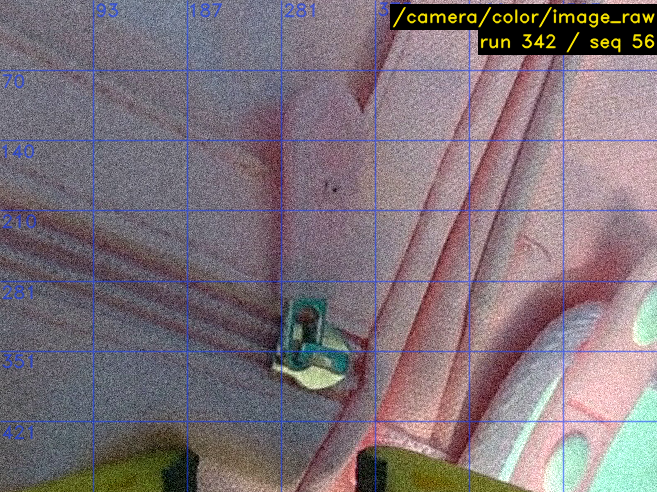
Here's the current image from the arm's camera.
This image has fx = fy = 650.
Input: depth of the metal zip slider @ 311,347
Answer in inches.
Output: 3.9 in
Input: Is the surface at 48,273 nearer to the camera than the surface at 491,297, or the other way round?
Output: the surface at 48,273
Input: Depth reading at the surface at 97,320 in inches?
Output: 3.3 in
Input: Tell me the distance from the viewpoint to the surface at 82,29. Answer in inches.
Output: 3.2 in
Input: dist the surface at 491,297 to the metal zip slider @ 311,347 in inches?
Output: 1.4 in
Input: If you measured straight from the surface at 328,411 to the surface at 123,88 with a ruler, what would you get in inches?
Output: 2.3 in
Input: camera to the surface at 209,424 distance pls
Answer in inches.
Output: 3.7 in
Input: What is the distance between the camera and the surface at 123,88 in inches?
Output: 3.3 in
